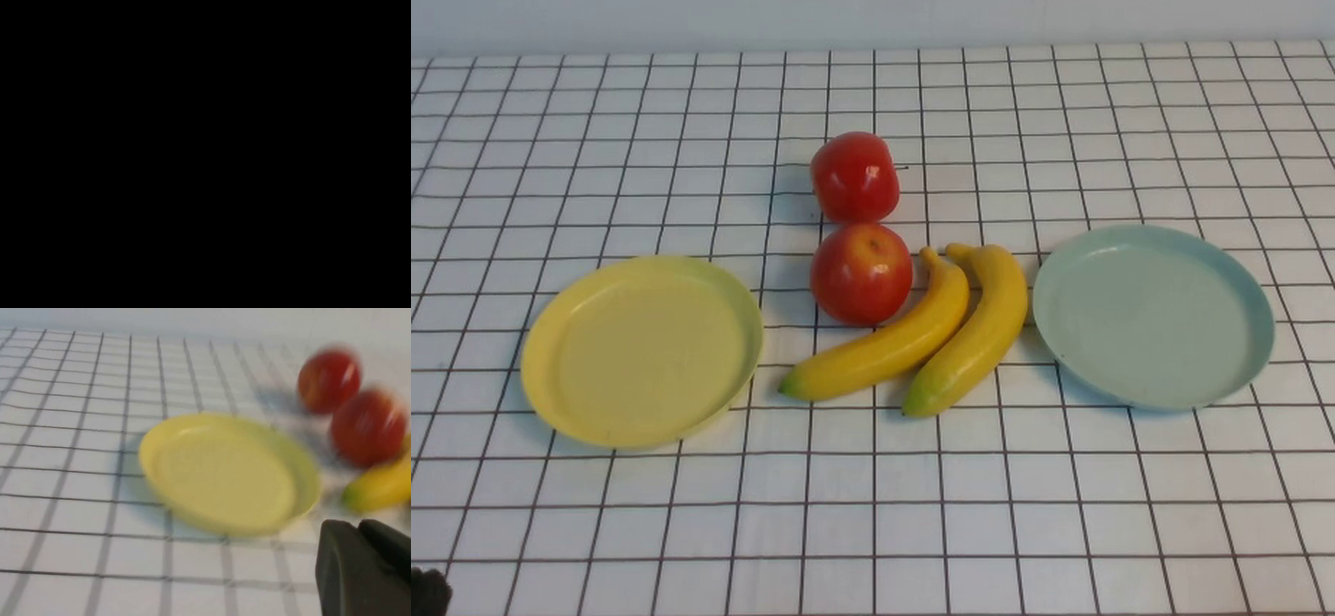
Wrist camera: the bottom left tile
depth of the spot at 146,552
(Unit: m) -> 0.294 meters
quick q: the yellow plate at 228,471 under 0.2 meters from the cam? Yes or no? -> No
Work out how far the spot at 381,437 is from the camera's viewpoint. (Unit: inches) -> 14.6 inches
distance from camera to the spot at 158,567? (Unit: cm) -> 28.4 centimeters
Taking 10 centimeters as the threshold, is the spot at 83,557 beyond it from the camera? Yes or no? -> Yes
